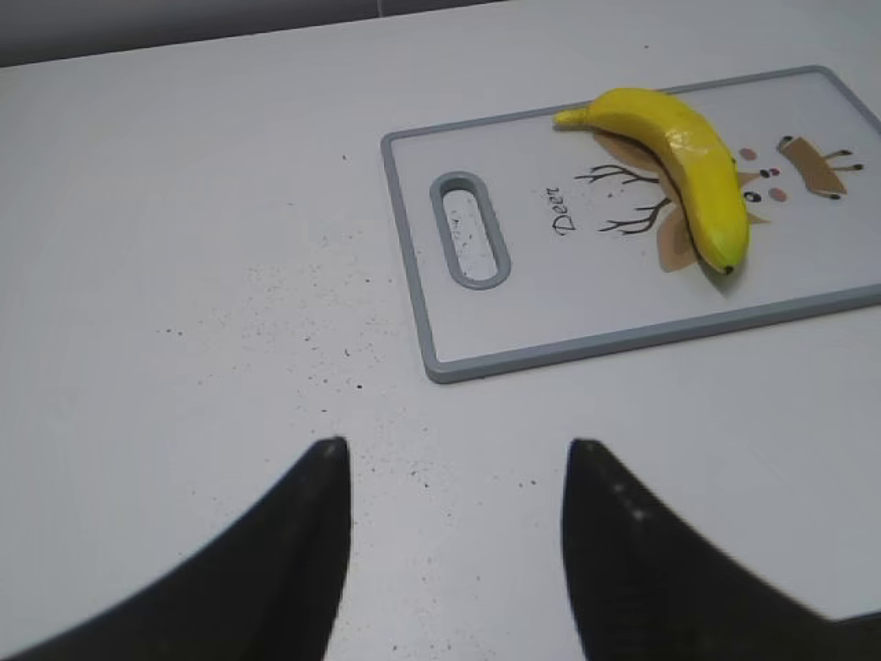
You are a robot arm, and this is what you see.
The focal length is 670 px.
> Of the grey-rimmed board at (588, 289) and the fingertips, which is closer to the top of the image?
The grey-rimmed board at (588, 289)
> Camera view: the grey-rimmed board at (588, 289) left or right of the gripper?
Right
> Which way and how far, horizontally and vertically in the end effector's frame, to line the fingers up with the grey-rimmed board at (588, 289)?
Right: 8.5 cm / down: 6.2 cm
